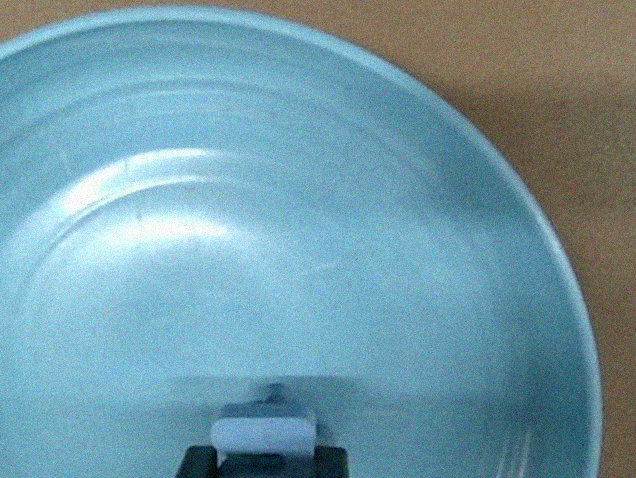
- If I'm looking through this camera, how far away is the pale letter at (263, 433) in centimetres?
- About 14.4 centimeters.
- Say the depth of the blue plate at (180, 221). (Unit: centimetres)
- About 17.3 centimeters.
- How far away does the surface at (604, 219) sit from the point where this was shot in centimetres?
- About 17.2 centimeters.
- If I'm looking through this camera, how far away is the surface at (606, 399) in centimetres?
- About 17.9 centimeters.
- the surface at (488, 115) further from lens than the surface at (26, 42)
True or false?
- True.
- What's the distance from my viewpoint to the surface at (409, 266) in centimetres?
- About 17.0 centimeters.
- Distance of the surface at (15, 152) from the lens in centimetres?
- About 16.6 centimeters.
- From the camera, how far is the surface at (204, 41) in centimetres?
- About 15.0 centimeters.
